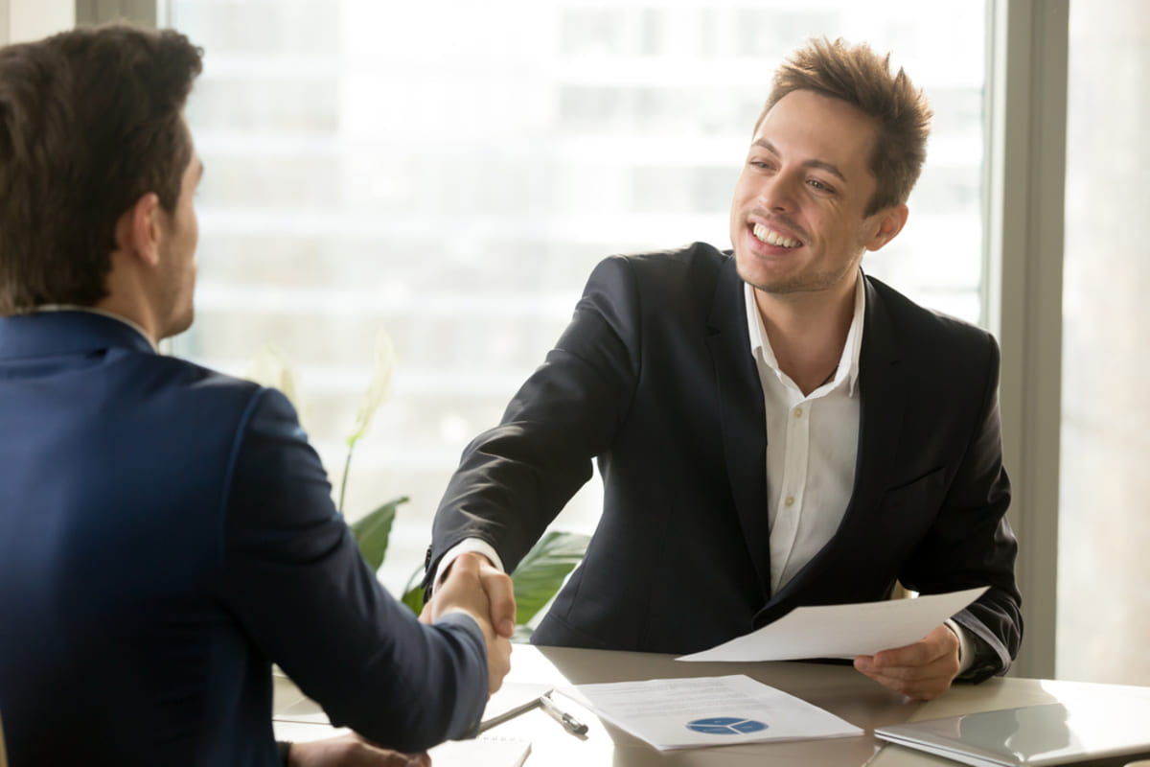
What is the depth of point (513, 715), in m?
2.683
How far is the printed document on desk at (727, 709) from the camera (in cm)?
269.2
